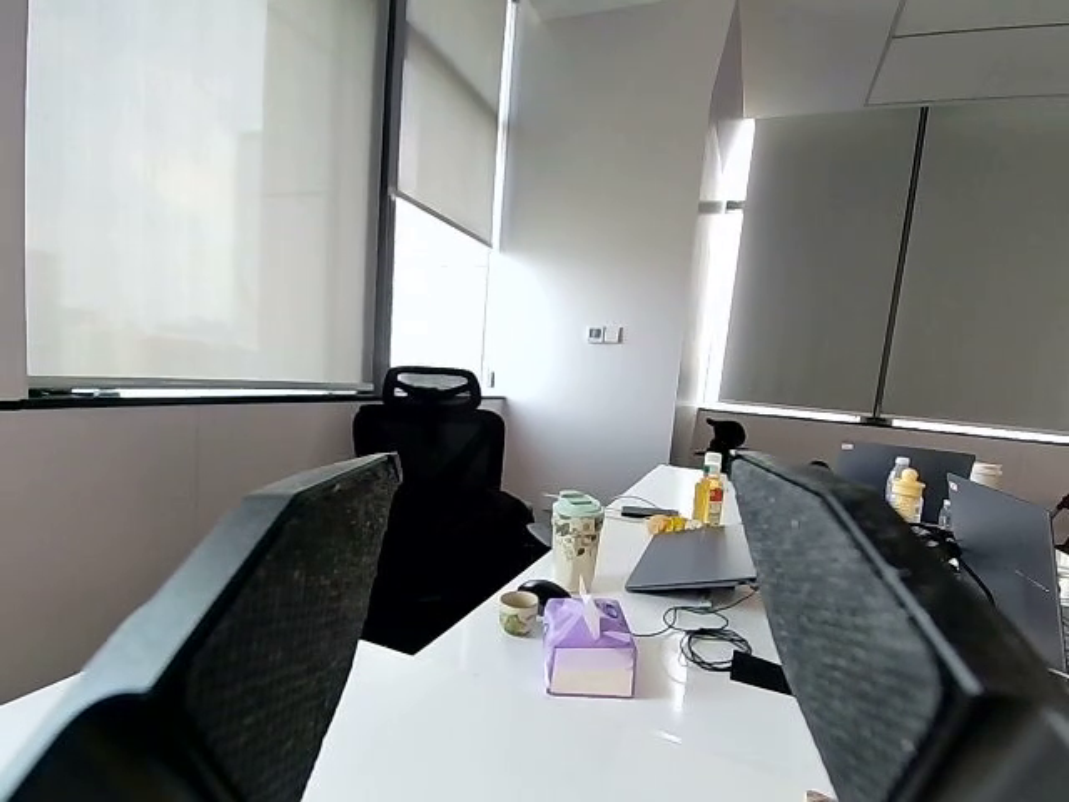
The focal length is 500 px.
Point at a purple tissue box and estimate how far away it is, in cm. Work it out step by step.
Position in the image: (585, 667)
Edge pixels: (545, 648), (635, 648)
Apparent size = 635 - 545 = 90 px
True size ≈ 9.9 cm
Distance = focal length · true size / apparent size = 500 · 9.9 / 90 = 55.0 cm
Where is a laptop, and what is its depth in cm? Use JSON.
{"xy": [707, 558], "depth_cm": 89.7}
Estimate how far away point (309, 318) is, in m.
1.62
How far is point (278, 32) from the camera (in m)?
1.40
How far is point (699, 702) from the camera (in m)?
0.57
